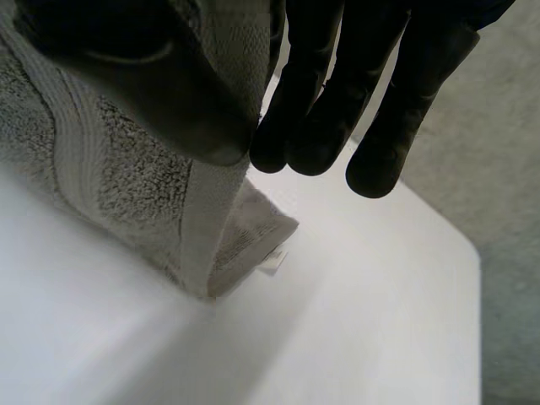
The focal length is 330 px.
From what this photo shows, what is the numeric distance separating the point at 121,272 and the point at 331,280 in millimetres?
223

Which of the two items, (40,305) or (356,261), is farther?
(356,261)

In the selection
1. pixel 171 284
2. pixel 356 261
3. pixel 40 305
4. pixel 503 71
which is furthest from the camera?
pixel 503 71

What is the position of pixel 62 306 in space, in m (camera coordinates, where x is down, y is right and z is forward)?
(0.075, -0.142, 0.230)

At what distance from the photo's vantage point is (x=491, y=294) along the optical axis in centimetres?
68.3

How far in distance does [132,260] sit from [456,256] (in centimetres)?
54.9

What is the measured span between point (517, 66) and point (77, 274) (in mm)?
675

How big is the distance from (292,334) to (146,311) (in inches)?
5.22

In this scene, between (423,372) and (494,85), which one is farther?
(494,85)

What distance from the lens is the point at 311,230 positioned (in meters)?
0.422

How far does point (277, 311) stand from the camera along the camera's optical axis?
1.029 ft

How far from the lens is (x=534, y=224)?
1.968 ft

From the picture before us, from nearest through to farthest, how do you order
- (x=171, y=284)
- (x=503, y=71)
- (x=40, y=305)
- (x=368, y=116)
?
(x=40, y=305) → (x=171, y=284) → (x=503, y=71) → (x=368, y=116)

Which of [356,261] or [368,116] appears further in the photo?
[368,116]

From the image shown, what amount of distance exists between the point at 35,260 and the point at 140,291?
0.077 m

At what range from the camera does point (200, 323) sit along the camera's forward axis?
0.270m

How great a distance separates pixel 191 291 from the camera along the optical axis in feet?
0.929

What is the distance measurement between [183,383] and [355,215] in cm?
34.8

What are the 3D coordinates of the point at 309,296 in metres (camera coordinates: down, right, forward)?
(0.101, 0.044, 0.346)

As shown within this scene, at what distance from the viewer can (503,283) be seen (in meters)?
0.664

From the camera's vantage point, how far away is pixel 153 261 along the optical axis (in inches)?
11.01

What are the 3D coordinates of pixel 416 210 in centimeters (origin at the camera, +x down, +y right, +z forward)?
(2.1, 28.4, 63.0)

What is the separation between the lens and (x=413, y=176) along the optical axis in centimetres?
68.0
